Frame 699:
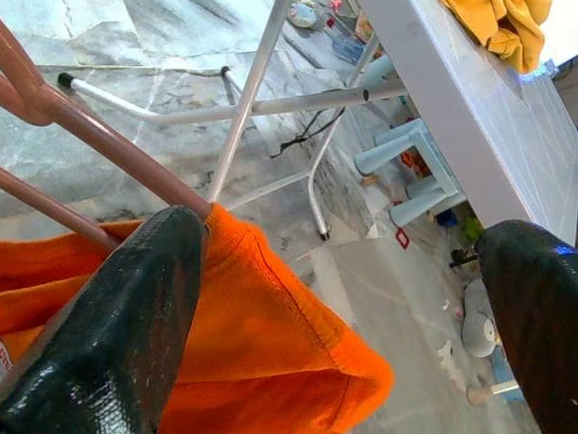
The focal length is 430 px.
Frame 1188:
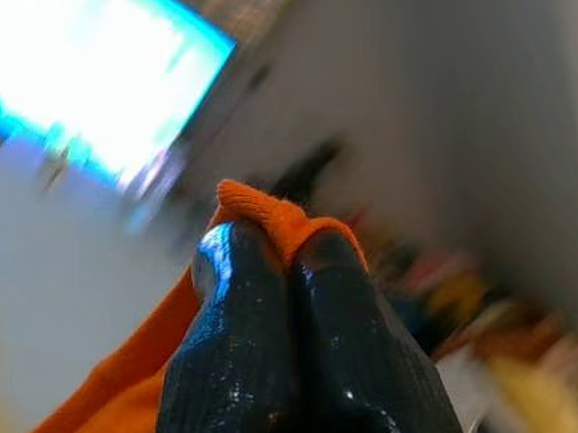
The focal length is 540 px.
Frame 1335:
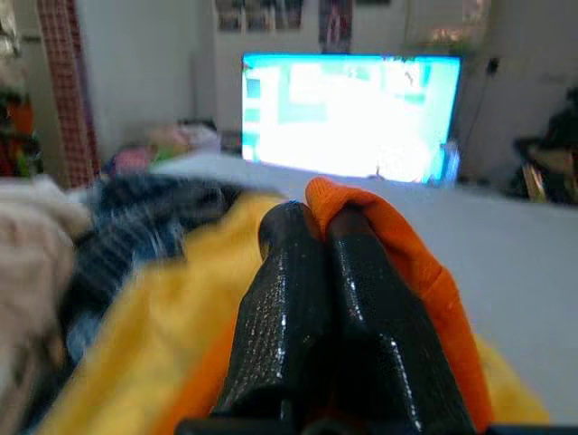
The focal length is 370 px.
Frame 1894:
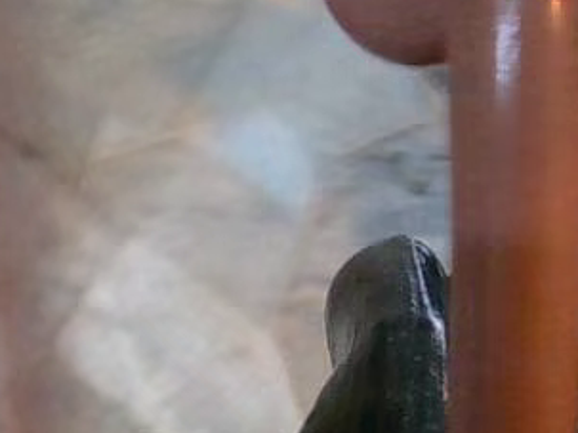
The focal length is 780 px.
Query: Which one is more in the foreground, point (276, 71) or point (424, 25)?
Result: I'd say point (424, 25).
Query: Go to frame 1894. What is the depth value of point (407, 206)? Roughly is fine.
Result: 35 inches, roughly.
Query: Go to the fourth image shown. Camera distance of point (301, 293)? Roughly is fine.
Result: Looks like 33 inches.
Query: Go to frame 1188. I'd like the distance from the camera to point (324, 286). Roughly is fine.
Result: About 3 inches.
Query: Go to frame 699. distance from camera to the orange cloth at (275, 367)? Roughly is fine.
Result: About 6 inches from the camera.
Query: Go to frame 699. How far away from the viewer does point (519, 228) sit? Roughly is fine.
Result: Roughly 3 inches from the viewpoint.
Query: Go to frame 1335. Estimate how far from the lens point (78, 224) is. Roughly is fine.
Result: Close to 9 inches.
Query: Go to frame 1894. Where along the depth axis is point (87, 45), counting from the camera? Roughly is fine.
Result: Estimated at 37 inches.
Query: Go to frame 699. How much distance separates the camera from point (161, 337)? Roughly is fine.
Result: It's about 3 inches away.
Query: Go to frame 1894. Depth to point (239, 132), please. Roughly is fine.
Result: It's about 36 inches away.
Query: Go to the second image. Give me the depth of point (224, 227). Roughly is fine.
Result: It's 3 inches away.
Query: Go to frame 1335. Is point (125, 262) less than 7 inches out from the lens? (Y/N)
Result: N
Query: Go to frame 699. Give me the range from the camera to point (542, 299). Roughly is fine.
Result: Its depth is about 3 inches.
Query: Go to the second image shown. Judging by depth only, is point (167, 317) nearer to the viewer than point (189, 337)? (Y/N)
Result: N
